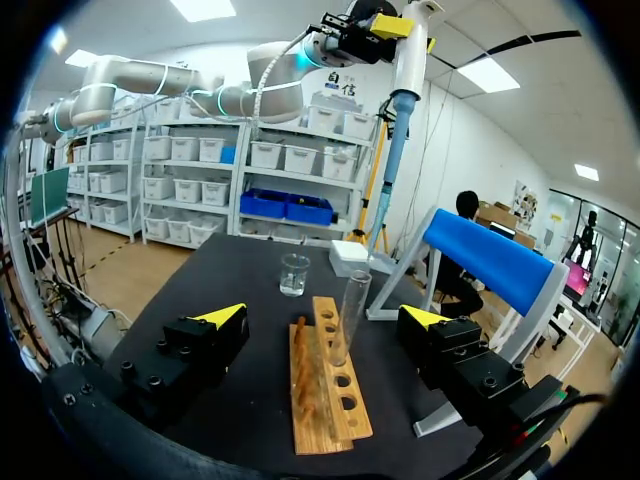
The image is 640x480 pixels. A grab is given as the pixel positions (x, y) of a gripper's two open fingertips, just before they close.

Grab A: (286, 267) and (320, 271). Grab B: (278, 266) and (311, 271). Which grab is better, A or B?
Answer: B

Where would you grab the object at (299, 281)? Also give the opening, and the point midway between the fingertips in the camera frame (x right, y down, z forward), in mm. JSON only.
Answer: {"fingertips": [[276, 269], [311, 274]], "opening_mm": 82, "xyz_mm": [-68, 84, 472]}

